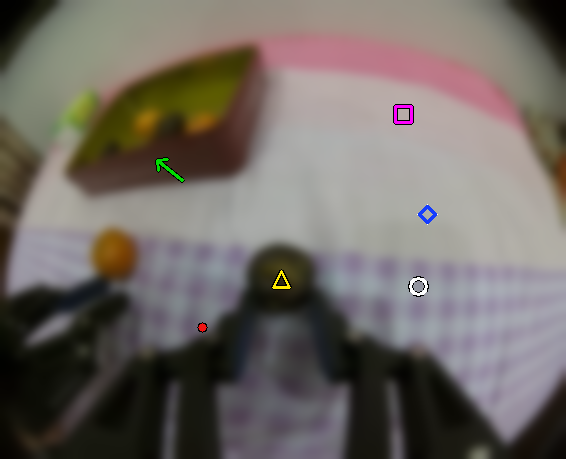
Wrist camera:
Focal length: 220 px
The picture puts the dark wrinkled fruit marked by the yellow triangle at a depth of 11 cm.
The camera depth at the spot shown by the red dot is 13 cm.
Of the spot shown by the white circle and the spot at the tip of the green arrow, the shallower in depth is the spot shown by the white circle.
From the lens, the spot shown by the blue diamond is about 14 cm away.
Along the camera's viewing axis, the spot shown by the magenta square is 18 cm out.
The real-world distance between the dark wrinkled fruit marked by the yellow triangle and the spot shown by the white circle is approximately 9 cm.
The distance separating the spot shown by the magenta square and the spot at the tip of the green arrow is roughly 24 cm.
